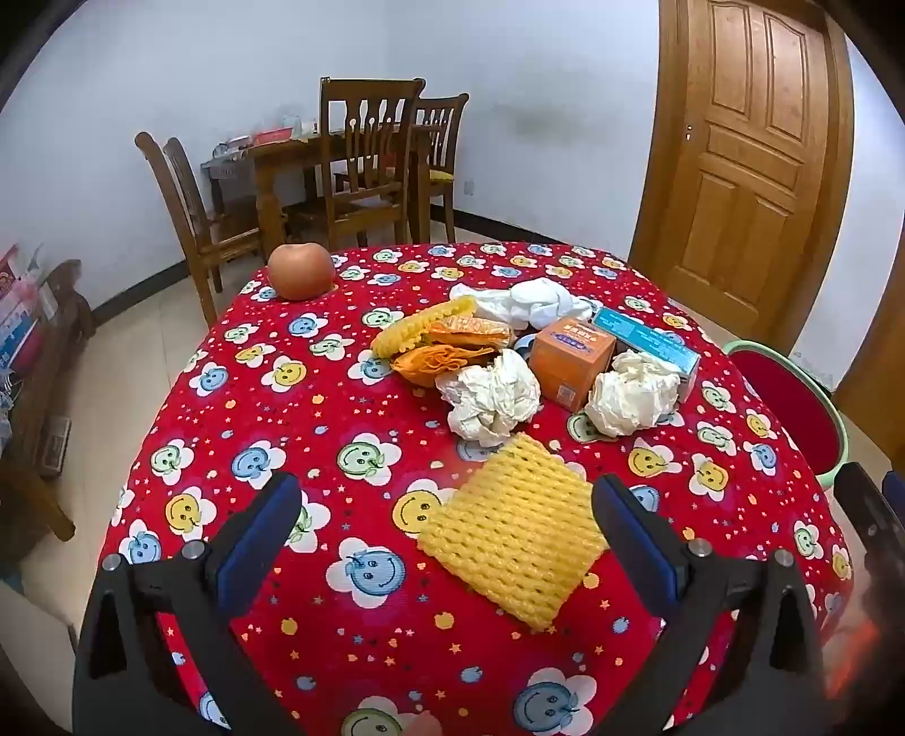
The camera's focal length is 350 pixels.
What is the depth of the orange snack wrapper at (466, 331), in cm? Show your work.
True size ≈ 5.1 cm
Endpoints: (429, 326), (513, 338)
Size in pixels = √((513 − 429)² + (338 − 326)²) = 85 px
Depth = focal length × true size / size in pixels = 350 × 5.1 / 85 = 21.0 cm
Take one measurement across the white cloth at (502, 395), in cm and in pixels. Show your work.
True size ≈ 5.8 cm
Endpoints: (447, 418), (537, 382)
Size in pixels = √((537 − 447)² + (418 − 382)²) = 97 px
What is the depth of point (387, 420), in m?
0.224
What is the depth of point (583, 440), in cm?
20.8
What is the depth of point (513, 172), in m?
1.747
